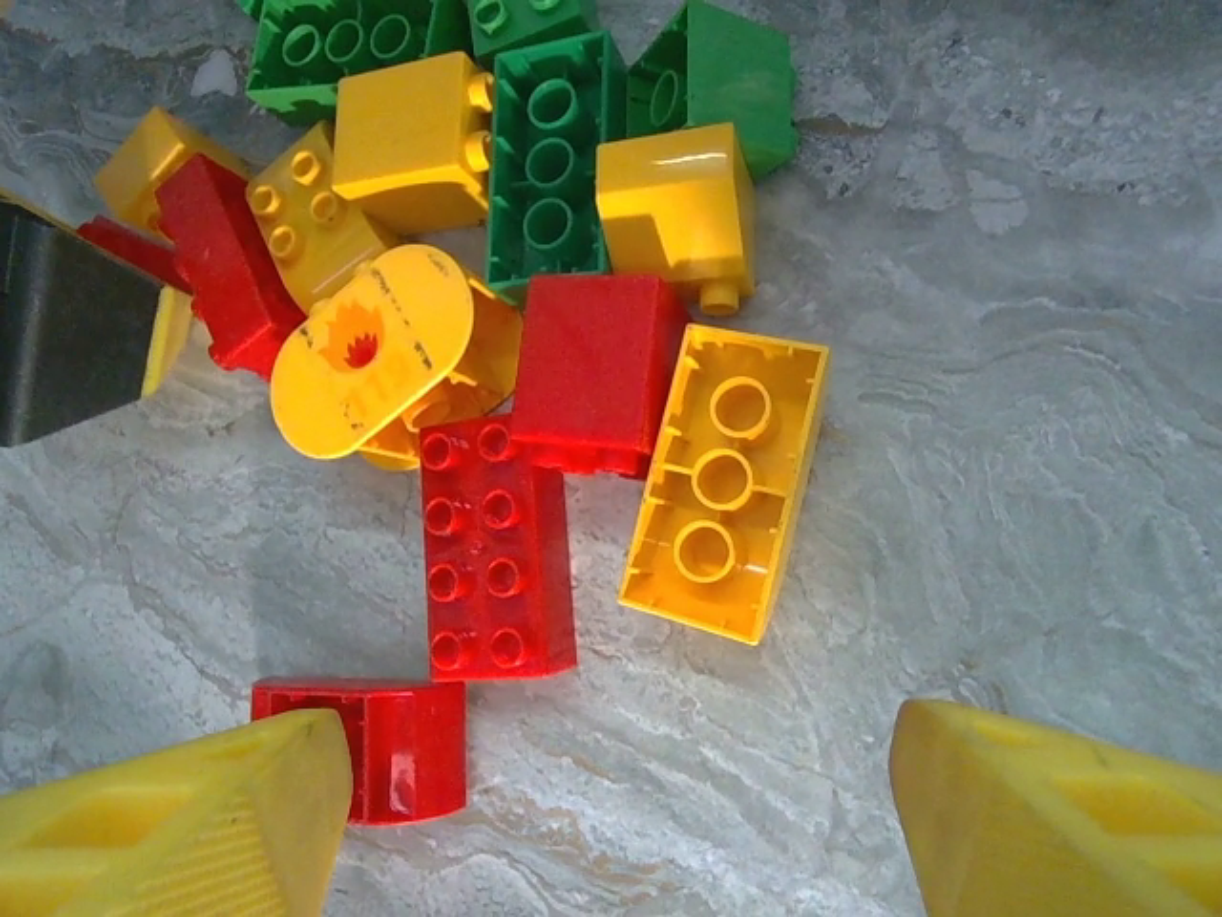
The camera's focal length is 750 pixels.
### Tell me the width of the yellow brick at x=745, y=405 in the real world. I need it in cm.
3.3 centimeters.

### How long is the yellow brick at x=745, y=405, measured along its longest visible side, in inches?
2.5 inches.

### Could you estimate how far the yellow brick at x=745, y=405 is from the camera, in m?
0.166 meters.

